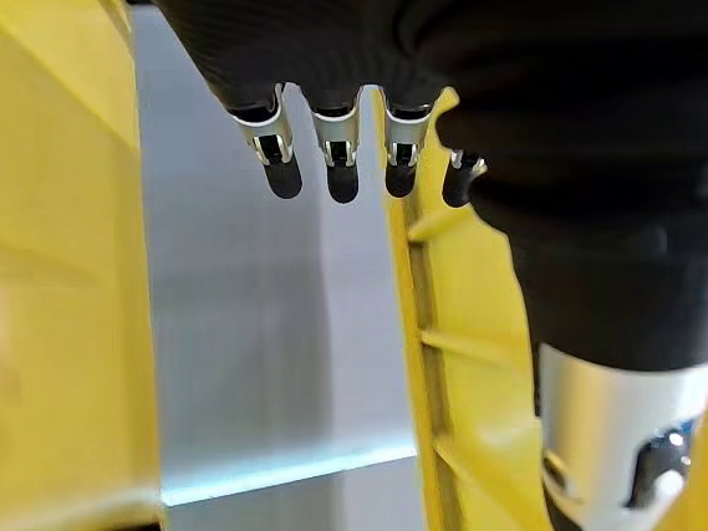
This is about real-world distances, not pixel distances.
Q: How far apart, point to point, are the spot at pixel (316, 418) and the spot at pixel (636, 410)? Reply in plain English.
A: Measured in 3D, the distance from the spot at pixel (316, 418) to the spot at pixel (636, 410) is 73.2 centimeters.
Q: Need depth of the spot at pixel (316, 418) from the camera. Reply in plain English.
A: The distance from the camera to the spot at pixel (316, 418) is 72.9 centimeters.
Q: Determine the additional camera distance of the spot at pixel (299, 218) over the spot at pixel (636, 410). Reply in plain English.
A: Depth-wise, the spot at pixel (299, 218) exceeds the spot at pixel (636, 410) by 69.0 centimeters.
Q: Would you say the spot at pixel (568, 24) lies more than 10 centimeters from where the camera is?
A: no
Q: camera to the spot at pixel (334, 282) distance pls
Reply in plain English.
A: Along the camera's viewing axis, the spot at pixel (334, 282) is 75.5 centimeters out.
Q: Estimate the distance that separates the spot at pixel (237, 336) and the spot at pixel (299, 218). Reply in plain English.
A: Going straight from the spot at pixel (237, 336) to the spot at pixel (299, 218) covers 24.9 centimeters.
